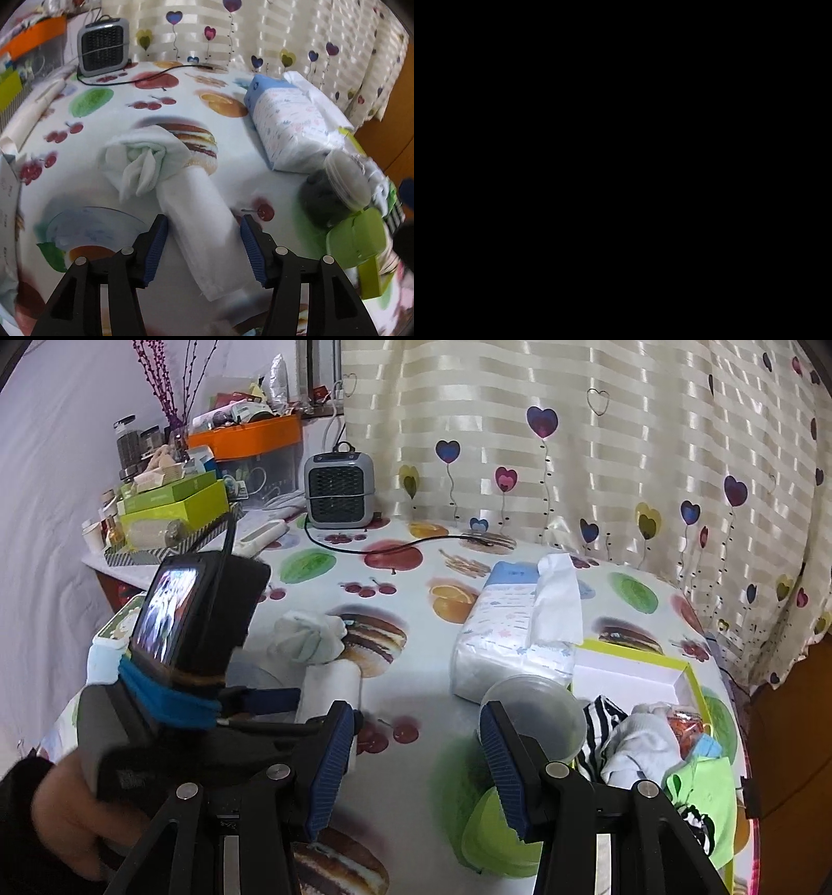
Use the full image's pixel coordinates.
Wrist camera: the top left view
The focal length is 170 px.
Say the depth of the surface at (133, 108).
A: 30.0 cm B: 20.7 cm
B
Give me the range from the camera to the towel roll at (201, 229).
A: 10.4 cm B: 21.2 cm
A
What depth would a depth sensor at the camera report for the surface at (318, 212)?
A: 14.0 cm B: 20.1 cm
A
